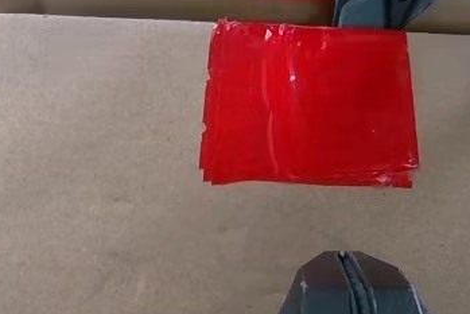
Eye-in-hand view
The vector from the red tape located at (x=307, y=104) to the cardboard located at (x=65, y=266) has a length of 60mm.
The true width of the red tape located at (x=307, y=104) is 46mm.
